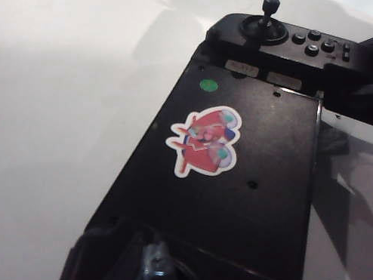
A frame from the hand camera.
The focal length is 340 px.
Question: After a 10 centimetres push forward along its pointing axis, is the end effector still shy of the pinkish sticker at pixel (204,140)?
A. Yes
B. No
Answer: B. No

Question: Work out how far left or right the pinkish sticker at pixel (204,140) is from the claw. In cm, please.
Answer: right 2.0 centimetres

